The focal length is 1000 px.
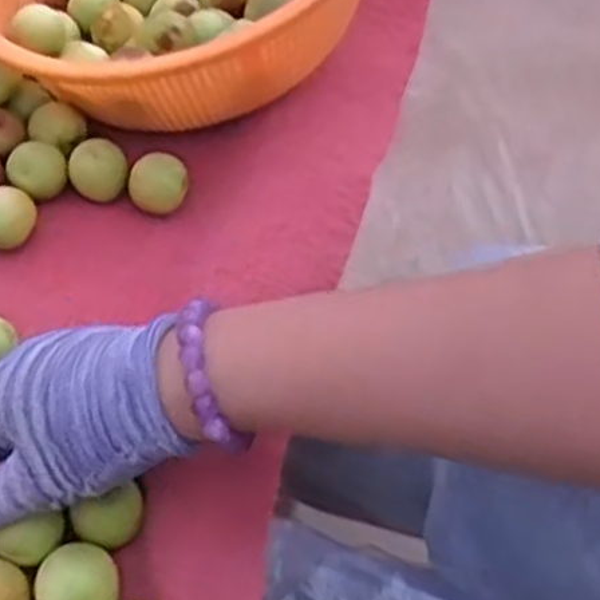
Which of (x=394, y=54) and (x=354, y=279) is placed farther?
(x=354, y=279)

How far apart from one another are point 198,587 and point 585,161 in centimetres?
82.2

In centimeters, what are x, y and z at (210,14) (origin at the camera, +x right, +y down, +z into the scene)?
(-5.2, -16.9, 58.3)

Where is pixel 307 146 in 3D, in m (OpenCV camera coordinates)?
(0.004, -0.086, 0.558)

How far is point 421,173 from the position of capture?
3.587ft

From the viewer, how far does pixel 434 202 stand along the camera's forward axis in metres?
1.057

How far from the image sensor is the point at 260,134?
0.572 metres

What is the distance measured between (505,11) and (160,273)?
906mm

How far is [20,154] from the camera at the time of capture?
0.546 meters

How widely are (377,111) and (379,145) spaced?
1.23 inches

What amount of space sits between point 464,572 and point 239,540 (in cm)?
12.3

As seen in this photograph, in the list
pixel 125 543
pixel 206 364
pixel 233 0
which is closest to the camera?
pixel 206 364

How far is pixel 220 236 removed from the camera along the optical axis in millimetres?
531

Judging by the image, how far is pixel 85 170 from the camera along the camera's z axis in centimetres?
54.8

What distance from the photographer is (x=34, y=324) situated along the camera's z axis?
0.526 metres

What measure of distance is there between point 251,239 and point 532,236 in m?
0.573

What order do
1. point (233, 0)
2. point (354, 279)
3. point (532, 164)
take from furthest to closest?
1. point (532, 164)
2. point (354, 279)
3. point (233, 0)

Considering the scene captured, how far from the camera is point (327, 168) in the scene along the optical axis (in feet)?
1.779

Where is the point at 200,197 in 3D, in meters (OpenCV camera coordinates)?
(-0.056, -0.057, 0.554)

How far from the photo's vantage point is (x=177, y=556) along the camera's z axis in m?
0.429

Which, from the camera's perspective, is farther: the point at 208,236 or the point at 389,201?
the point at 389,201

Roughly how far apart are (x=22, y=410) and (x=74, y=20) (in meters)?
0.307
